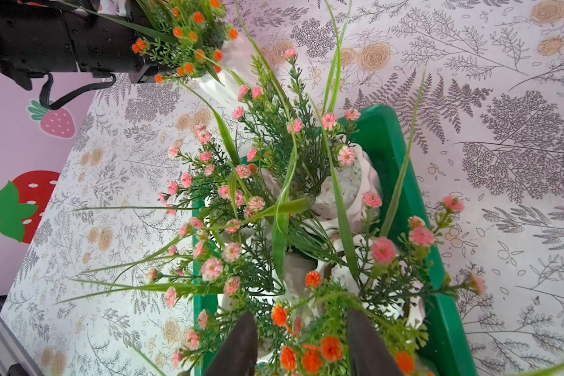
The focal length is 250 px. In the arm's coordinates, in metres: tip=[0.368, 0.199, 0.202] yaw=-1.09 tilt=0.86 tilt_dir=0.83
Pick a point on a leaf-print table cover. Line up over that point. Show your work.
Leaf-print table cover: at (534, 51)
Spot straight below the gripper: (367, 297)
Offset right in the image ≈ 0.188 m
Offset up in the image ≈ 0.226 m
Image right, in the arm's axes = (cos(yaw), sin(yaw)) = (cos(-1.09), sin(-1.09)) = (0.462, -0.887)
Image up, in the arm's axes = (-sin(yaw), cos(yaw)) = (0.887, 0.462)
Move = offset right * image right + offset up * image up = 0.188 * (0.462, -0.887) + 0.226 * (0.887, 0.462) = (0.287, -0.062) m
New position = tip + move = (0.368, 0.199) + (0.287, -0.062) = (0.655, 0.137) m
Distance to move = sqrt(0.287^2 + (-0.062)^2) = 0.294 m
Lined up to begin with (within 0.02 m)? 0.294 >= 0.02, so no
